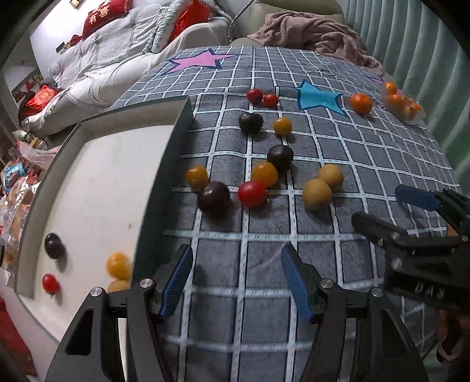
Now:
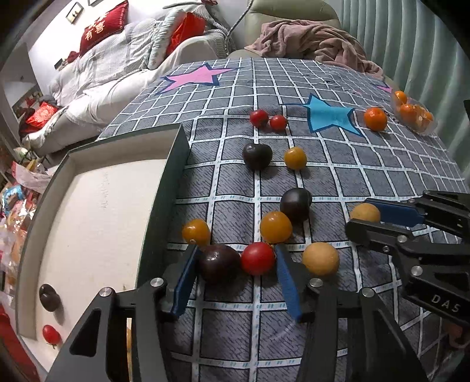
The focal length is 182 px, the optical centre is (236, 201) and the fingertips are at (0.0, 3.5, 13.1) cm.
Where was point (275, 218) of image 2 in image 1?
[264, 166]
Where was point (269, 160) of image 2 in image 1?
[260, 127]
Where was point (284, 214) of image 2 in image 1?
[270, 163]
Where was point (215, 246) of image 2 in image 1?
[212, 182]
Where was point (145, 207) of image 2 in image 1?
[155, 161]
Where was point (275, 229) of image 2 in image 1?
[263, 175]
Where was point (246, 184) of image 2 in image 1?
[240, 144]
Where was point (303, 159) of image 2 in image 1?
[288, 127]
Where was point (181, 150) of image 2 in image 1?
[187, 117]
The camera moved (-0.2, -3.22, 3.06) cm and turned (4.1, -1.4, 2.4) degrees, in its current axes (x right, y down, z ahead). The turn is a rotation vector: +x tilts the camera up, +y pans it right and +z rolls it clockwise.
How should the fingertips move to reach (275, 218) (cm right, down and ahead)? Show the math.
In image 1: (264, 166)
Lens distortion: small
Without the rotation = (264, 166) rotated by (-4.1, 1.4, -2.4) degrees = (267, 178)
Parallax in y = 178 - 218 = -40 px
Pixels from centre = 178 - 201 = -23 px
Depth = (focal length * move down - pixels from centre * move ahead) / parallax = (182 * (-3.22) - (-23) * 3.06) / (-40) = (-586.04 - (-70.38)) / (-40) = -515.66 / (-40) = 12.9 cm
Right of the camera = (x - centre x) * depth / focal length = (275 - 236) * 12.9 / 182 = 2.8 cm
Down from the camera = (y - centre y) * depth / focal length = (218 - 201) * 12.9 / 182 = 1.2 cm
From the fingertips = (right, down, depth) - fingertips = (2.8, 1.2, 12.9) - (0.0, 3.5, 13.1) = (2.8, -2.3, -0.2) cm
Between the fingers? no
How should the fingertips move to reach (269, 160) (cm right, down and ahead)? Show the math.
In image 1: (260, 127)
Lens distortion: too large to triangulate
Estimated depth: about 16.1 cm
Right of the camera = (x - centre x) * depth / focal length = (269 - 236) * 16.1 / 182 = 2.9 cm
Down from the camera = (y - centre y) * depth / focal length = (160 - 201) * 16.1 / 182 = -3.6 cm
From the fingertips = (right, down, depth) - fingertips = (2.9, -3.6, 16.1) - (0.0, 3.5, 13.1) = (2.9, -7.1, 3.0) cm
Between the fingers? no
